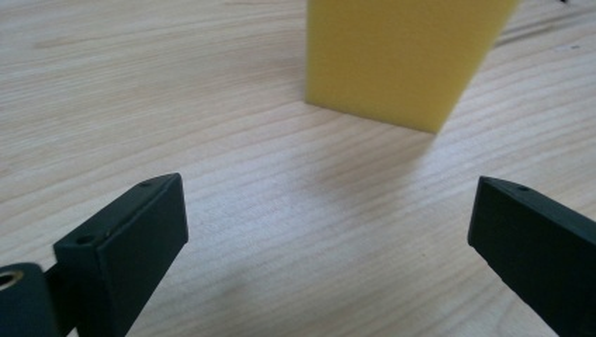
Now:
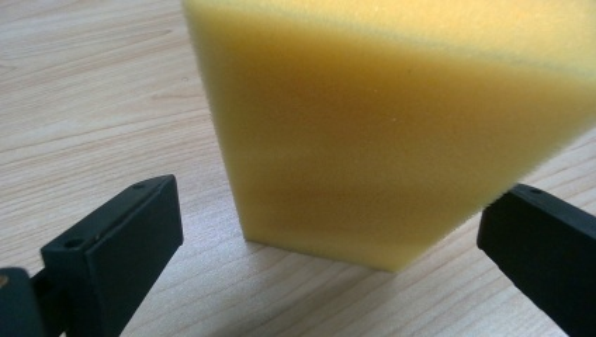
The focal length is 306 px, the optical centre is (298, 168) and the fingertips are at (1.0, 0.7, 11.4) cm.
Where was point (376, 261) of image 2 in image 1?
[416, 123]
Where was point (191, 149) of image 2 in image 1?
[258, 41]
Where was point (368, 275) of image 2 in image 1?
[410, 136]
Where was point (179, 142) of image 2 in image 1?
[248, 35]
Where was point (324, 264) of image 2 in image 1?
[371, 125]
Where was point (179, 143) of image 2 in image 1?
[248, 36]
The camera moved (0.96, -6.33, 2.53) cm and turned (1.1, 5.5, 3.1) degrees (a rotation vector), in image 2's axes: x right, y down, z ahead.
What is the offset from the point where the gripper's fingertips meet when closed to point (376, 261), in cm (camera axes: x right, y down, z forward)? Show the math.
Match in image 1: (416, 123)
Lens distortion: small
Corrected for the turn = (416, 123) rotated by (-1.1, -5.5, -3.1) degrees = (381, 125)
Parallax in y = 125 - 261 = -136 px
Pixels from centre = 125 - 168 = -43 px
Depth = (focal length × move down - pixels from centre × move ahead) / parallax = (306 × (-6.33) - (-43) × 2.53) / (-136) = (-1936.98 - (-108.79)) / (-136) = -1828.19 / (-136) = 13.4 cm
Right of the camera = (x - centre x) × depth / focal length = (376 - 298) × 13.4 / 306 = 3.4 cm
Down from the camera = (y - centre y) × depth / focal length = (261 - 168) × 13.4 / 306 = 4.1 cm
Offset = (right, down, depth) - fingertips = (3.4, 4.1, 13.4) - (1.0, 0.7, 11.4) = (2.4, 3.4, 2.0) cm
Between the fingers? no
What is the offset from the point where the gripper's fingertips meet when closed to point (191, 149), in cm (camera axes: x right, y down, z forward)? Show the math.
Match in image 1: (258, 41)
Lens distortion: small
Corrected for the turn = (258, 41) rotated by (-1.1, -5.5, -3.1) degrees = (221, 49)
Parallax in y = 49 - 149 = -100 px
Pixels from centre = 49 - 168 = -119 px
Depth = (focal length × move down - pixels from centre × move ahead) / parallax = (306 × (-6.33) - (-119) × 2.53) / (-100) = (-1936.98 - (-301.07)) / (-100) = -1635.91 / (-100) = 16.4 cm
Right of the camera = (x - centre x) × depth / focal length = (191 - 298) × 16.4 / 306 = -5.7 cm
Down from the camera = (y - centre y) × depth / focal length = (149 - 168) × 16.4 / 306 = -1.0 cm
Offset = (right, down, depth) - fingertips = (-5.7, -1.0, 16.4) - (1.0, 0.7, 11.4) = (-6.7, -1.7, 5.0) cm
Between the fingers? no
